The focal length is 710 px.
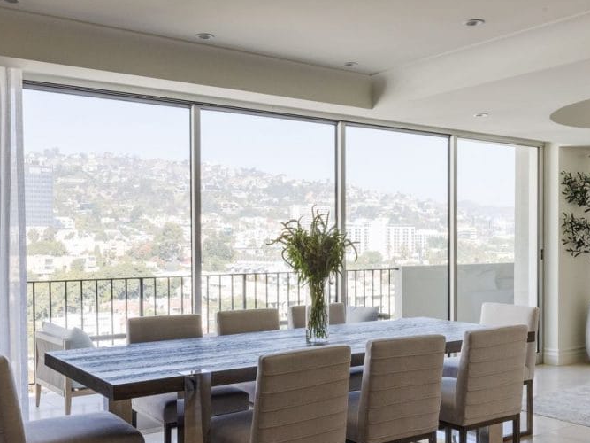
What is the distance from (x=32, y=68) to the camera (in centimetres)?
443

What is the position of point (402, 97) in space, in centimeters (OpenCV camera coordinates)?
(82, -94, 546)

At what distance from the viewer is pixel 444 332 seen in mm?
4459

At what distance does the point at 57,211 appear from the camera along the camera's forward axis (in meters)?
4.99

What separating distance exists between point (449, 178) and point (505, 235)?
3.64 feet

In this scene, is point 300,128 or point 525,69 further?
point 300,128

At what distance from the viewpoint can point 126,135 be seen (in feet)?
17.2

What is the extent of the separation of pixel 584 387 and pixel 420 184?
241cm

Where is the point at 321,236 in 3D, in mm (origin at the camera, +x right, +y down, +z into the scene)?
(151, 83, 4029)

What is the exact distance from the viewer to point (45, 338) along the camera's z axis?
4930 mm

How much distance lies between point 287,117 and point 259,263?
126cm

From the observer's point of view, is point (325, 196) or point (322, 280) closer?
point (322, 280)

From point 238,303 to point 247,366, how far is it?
8.32 ft

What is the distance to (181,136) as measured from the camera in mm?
5485

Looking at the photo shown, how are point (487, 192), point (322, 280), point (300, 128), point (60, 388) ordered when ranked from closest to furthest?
point (322, 280), point (60, 388), point (300, 128), point (487, 192)

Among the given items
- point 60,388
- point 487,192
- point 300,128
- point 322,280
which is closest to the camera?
point 322,280

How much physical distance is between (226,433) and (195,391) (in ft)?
0.93

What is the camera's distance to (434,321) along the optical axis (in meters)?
5.07

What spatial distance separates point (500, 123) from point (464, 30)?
216 cm

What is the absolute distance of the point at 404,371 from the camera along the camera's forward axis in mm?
3453

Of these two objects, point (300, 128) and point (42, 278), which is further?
point (300, 128)

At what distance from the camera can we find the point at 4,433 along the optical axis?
9.60ft

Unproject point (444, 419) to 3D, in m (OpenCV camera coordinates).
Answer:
(0.83, 1.09, 3.90)
